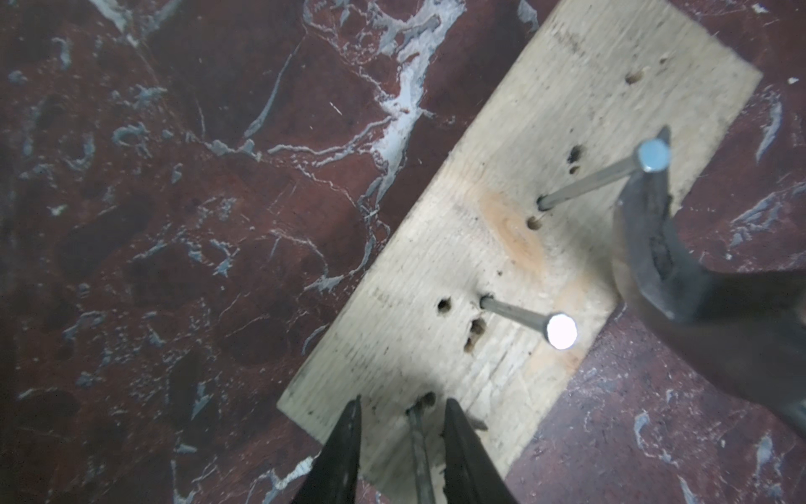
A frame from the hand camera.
sideways offset the wooden block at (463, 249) vs gripper
A: left 22 mm
B: right 22 mm
B
Gripper-frame vertical error to the wooden block?
A: up 42 mm
B: down 42 mm
A
How much more forward travel do the fingers need to be level with the wooden block?
29 mm
